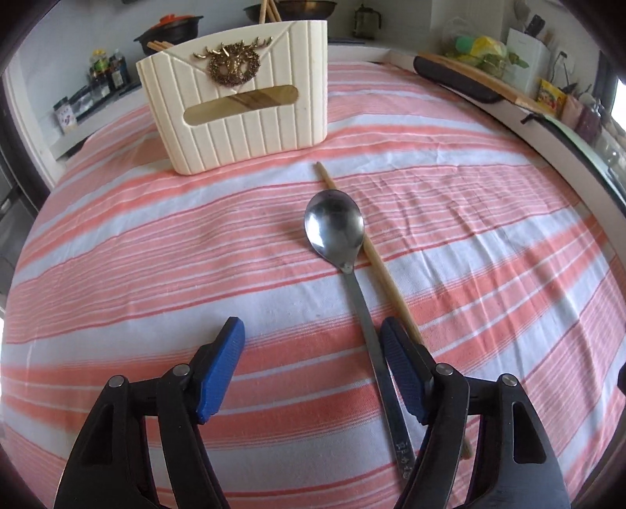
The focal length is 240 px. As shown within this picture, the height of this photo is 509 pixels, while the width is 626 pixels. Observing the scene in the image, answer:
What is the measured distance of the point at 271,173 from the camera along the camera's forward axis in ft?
0.624

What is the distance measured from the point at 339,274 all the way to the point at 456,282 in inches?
2.96

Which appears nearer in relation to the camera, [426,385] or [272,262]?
[426,385]

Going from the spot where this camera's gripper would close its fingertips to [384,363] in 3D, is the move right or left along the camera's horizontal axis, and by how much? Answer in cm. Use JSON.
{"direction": "right", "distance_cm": 3.6}

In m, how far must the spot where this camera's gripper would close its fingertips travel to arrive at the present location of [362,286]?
0.035

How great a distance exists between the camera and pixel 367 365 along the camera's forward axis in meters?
0.107

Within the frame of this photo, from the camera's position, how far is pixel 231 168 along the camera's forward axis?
0.653ft

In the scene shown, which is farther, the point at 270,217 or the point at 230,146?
the point at 230,146

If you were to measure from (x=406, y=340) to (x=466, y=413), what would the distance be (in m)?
0.045

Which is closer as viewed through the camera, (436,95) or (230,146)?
(230,146)

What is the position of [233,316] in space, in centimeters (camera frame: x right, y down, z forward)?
(-4.2, 3.1, 12.4)

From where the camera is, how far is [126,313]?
123 millimetres

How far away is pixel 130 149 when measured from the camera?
0.837ft

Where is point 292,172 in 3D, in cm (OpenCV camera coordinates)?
(-1.5, -7.1, 19.0)

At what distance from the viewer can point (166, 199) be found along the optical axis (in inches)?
7.16

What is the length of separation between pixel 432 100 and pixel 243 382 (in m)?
0.469

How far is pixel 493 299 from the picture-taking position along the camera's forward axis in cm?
12.3

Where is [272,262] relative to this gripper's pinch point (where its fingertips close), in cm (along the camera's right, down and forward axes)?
(-2.2, -3.3, 1.2)

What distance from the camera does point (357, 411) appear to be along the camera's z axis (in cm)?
9.5

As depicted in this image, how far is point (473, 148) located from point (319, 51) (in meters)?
0.213

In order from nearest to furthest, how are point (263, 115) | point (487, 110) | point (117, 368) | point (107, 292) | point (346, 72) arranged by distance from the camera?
point (117, 368), point (107, 292), point (263, 115), point (487, 110), point (346, 72)

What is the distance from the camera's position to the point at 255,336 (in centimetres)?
11.8

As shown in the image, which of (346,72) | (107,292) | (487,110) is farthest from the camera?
(346,72)

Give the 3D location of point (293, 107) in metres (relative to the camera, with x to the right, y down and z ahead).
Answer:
(-0.015, -0.128, 0.176)

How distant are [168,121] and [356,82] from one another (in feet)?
1.144

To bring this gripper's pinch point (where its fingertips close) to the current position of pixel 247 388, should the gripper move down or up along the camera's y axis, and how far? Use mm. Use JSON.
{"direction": "down", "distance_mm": 28}

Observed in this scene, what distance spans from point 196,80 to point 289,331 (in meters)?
0.188
